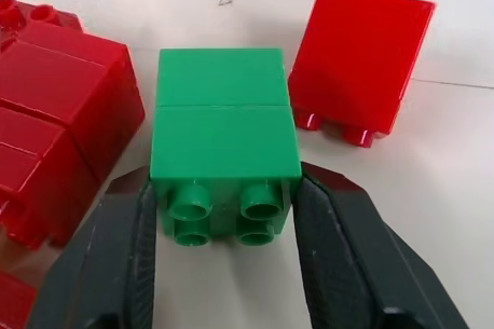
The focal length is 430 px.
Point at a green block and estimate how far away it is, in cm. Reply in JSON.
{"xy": [225, 169], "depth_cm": 8.7}
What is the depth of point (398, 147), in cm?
11.7
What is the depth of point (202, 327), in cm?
9.7
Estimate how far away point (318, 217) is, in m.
0.078
